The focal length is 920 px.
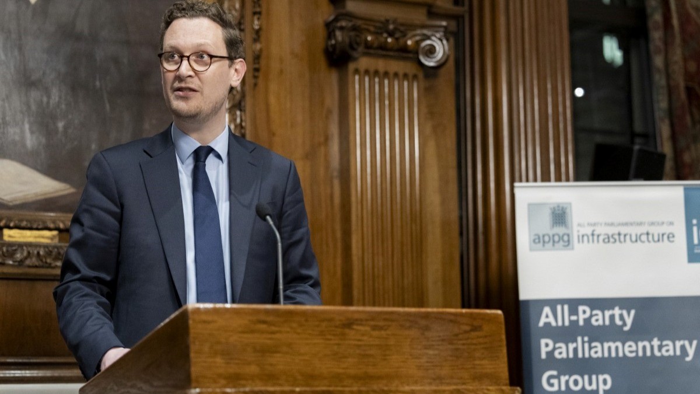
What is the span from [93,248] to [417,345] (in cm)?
97

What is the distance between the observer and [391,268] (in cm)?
436

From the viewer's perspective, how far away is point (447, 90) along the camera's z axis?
4672 millimetres

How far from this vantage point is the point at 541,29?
15.7 feet

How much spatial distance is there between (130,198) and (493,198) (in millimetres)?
2612

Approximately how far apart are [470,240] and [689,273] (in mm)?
1209

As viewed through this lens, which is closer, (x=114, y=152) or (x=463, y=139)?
(x=114, y=152)

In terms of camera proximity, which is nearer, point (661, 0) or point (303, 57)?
point (303, 57)

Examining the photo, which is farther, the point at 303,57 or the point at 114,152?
the point at 303,57

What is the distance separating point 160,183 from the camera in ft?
7.72

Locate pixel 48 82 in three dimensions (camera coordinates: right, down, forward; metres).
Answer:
(-1.25, -0.48, 3.80)

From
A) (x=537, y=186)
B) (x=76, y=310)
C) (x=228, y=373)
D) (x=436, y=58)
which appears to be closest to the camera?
(x=228, y=373)

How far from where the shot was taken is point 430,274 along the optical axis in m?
4.48

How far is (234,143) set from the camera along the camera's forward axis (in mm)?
2494

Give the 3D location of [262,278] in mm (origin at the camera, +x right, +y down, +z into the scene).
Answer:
(-225, 209, 2352)

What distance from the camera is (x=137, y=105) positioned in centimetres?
395

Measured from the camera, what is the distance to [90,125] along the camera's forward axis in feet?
12.6

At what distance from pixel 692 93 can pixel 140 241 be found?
3.96m

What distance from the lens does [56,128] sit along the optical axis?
3783mm

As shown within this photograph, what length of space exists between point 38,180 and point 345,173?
1.41 m

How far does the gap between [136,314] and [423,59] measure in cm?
261

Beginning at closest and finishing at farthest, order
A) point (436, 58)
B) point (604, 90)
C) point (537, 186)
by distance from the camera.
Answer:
point (537, 186) < point (436, 58) < point (604, 90)

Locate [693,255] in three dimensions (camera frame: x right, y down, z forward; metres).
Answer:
(1.41, 0.24, 3.76)
